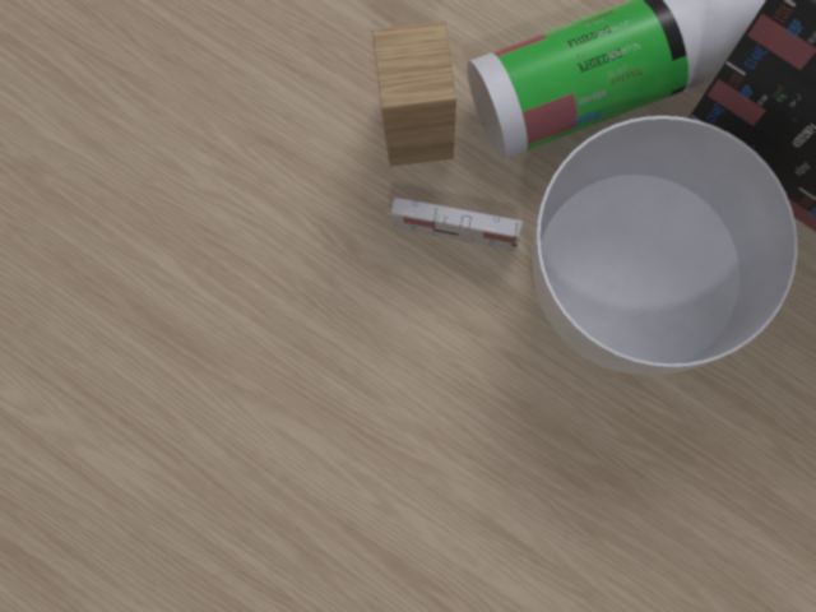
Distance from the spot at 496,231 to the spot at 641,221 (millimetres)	104
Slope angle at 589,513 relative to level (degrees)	0
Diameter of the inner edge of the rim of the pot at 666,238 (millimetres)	145
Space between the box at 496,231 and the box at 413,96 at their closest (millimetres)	32
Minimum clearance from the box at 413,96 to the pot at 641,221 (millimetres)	70
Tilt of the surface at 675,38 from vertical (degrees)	72
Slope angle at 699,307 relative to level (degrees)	0
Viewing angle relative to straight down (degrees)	11
